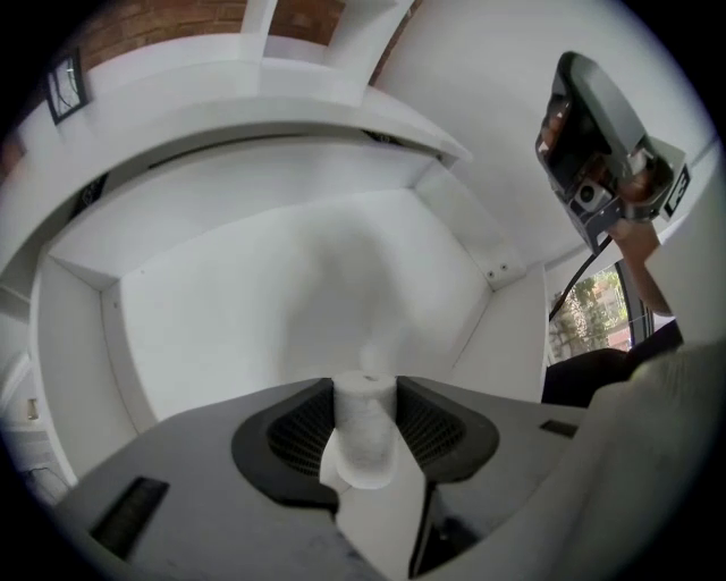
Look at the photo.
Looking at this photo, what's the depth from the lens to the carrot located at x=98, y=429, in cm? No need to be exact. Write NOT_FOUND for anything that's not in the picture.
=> NOT_FOUND
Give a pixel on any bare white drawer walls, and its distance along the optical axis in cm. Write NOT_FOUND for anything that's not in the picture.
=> x=284, y=284, 14 cm
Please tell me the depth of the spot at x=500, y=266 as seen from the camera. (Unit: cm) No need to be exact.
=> 26 cm
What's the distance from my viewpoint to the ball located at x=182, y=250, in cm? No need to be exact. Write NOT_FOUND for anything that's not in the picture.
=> NOT_FOUND
